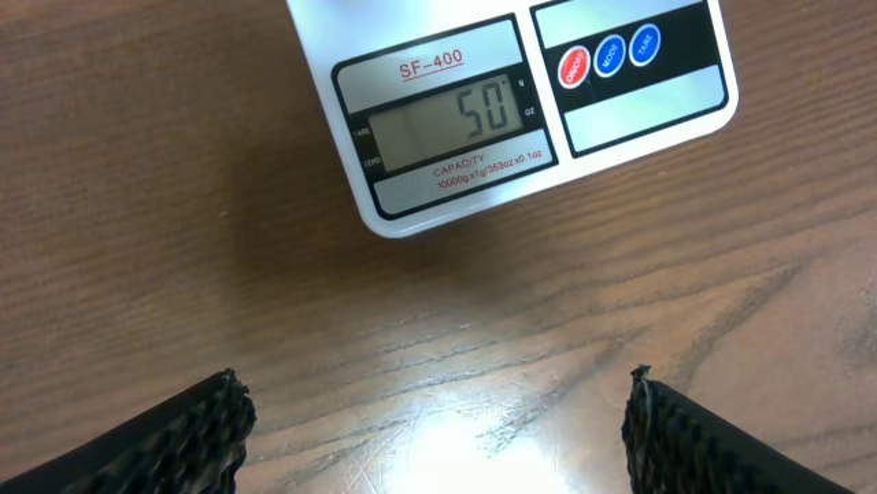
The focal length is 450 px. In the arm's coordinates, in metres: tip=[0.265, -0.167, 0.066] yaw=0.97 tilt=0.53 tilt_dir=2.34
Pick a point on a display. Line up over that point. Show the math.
Display: pixel (470, 114)
Going straight down, the gripper lands at: (416, 350)
Offset right in the picture ≈ 0.016 m
Offset up in the picture ≈ 0.084 m
Picture right, in the arm's axes = (cos(yaw), sin(yaw)) = (cos(0.97), sin(0.97)) = (0.565, 0.825)
Picture up, in the arm's axes = (-sin(yaw), cos(yaw)) = (-0.825, 0.565)
Move = offset right × picture right + offset up × picture up = 0.016 × (0.565, 0.825) + 0.084 × (-0.825, 0.565) = (-0.060, 0.061) m
Target = tip + move = (0.265, -0.167) + (-0.060, 0.061) = (0.205, -0.106) m
Length of the move = √((-0.060)² + 0.061²) = 0.086 m
Already lined up (within 0.02 m)? 0.086 ≥ 0.02, so no
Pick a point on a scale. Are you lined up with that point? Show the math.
Scale: pixel (491, 98)
Going straight down, the gripper lands at: (416, 350)
Offset right in the picture ≈ 0.024 m
Offset up in the picture ≈ 0.090 m
Picture right, in the arm's axes = (cos(yaw), sin(yaw)) = (cos(0.97), sin(0.97)) = (0.565, 0.825)
Picture up, in the arm's axes = (-sin(yaw), cos(yaw)) = (-0.825, 0.565)
Move = offset right × picture right + offset up × picture up = 0.024 × (0.565, 0.825) + 0.090 × (-0.825, 0.565) = (-0.061, 0.071) m
Target = tip + move = (0.265, -0.167) + (-0.061, 0.071) = (0.204, -0.096) m
Length of the move = √((-0.061)² + 0.071²) = 0.094 m
Lined up (within 0.02 m)? 0.094 ≥ 0.02, so no
